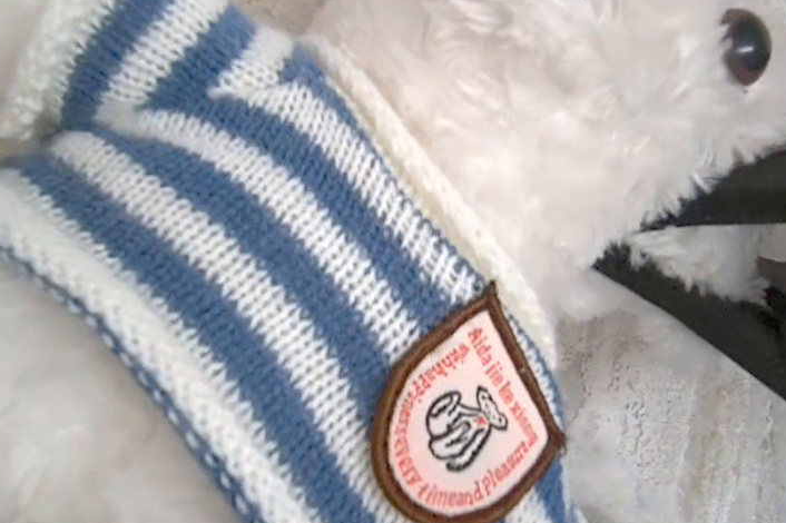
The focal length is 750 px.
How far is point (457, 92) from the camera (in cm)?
15.1
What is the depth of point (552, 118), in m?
0.154
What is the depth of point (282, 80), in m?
0.146
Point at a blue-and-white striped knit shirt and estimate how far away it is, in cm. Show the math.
Pixel: (212, 211)
Endpoints: (193, 452), (466, 215)
Size in pixels = √((466 - 193)² + (452 - 215)²) = 362 px
True size ≈ 6.5 cm
Depth = focal length · true size / size in pixels = 750 · 6.5 / 362 = 13.5 cm
